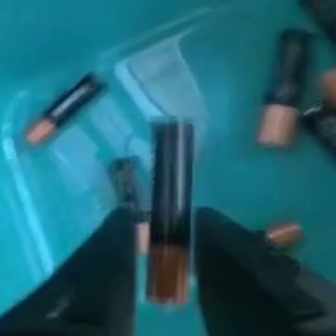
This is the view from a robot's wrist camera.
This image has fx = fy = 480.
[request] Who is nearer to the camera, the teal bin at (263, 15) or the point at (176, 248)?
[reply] the point at (176, 248)
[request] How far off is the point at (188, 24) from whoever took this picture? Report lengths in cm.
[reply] 21.3 centimetres
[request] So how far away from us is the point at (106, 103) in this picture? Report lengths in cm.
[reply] 22.1 centimetres
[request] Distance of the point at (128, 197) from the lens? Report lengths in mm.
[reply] 220 millimetres
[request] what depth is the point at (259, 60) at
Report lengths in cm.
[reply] 21.1 centimetres
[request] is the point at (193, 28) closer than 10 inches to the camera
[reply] yes
